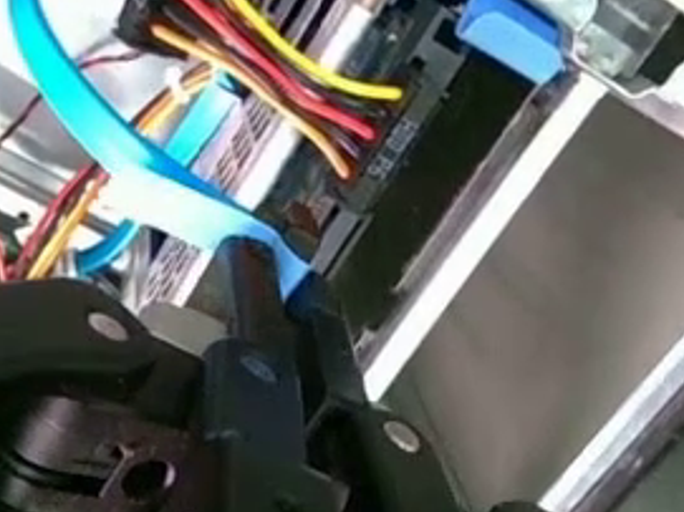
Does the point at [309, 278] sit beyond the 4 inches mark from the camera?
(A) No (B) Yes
(B) Yes
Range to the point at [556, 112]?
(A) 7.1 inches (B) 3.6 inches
(A) 7.1 inches
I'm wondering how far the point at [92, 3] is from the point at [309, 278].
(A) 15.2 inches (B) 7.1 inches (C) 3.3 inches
(B) 7.1 inches
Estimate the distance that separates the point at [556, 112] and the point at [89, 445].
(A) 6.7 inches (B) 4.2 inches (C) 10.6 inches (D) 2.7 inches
(B) 4.2 inches
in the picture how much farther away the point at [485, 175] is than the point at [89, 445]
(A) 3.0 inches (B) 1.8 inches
(A) 3.0 inches
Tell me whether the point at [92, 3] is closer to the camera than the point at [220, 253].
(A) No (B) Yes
(A) No
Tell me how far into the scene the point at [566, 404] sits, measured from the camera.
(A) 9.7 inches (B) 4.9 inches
(A) 9.7 inches
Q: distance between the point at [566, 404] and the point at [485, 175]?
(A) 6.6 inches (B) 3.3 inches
(B) 3.3 inches
